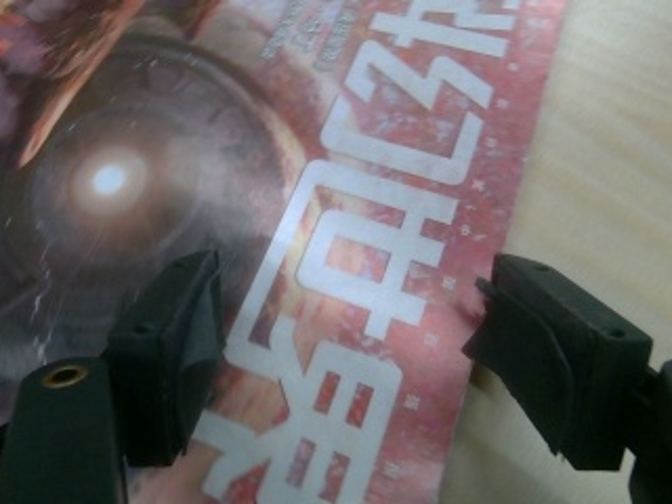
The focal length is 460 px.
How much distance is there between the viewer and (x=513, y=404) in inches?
4.13

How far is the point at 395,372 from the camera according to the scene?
8.9cm

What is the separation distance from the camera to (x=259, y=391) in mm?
88

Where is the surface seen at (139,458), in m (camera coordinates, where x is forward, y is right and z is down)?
(0.065, -0.029, 0.030)

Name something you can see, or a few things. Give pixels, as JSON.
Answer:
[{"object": "red band", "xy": [372, 242]}]

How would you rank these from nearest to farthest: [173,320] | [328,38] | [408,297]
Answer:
[173,320] < [408,297] < [328,38]

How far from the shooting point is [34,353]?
95 mm

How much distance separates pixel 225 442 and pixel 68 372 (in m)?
0.03

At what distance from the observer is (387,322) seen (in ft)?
0.30

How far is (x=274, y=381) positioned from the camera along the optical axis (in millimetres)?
89

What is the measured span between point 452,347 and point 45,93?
13.0 cm

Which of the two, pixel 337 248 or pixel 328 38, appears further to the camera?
pixel 328 38

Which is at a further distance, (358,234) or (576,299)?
(358,234)

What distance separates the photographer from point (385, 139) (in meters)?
0.11

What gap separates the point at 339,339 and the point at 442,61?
0.292 ft

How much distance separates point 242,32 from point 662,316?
131mm

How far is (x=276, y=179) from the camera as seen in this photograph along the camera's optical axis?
106 mm

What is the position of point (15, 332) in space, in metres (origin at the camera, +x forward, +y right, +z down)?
(0.097, -0.071, 0.018)
